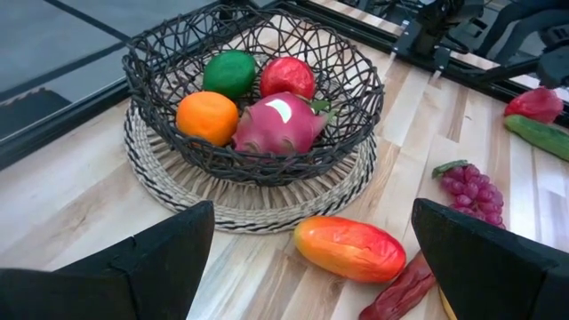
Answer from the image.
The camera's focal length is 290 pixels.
Measured from the camera, the dragon fruit at pixel (279, 127) is 312mm away.
The green fruit at pixel (229, 69) lies ahead of the gripper tips, along the gripper axis, by 346mm.
The tool-frame vertical offset from the gripper line to the green fruit at pixel (229, 69) comes out to 40mm up.
Horizontally, the dragon fruit at pixel (279, 127) is offset from the gripper to the left.
With respect to the gripper tips, the lateral displacement of the green fruit at pixel (229, 69) is 96mm left.
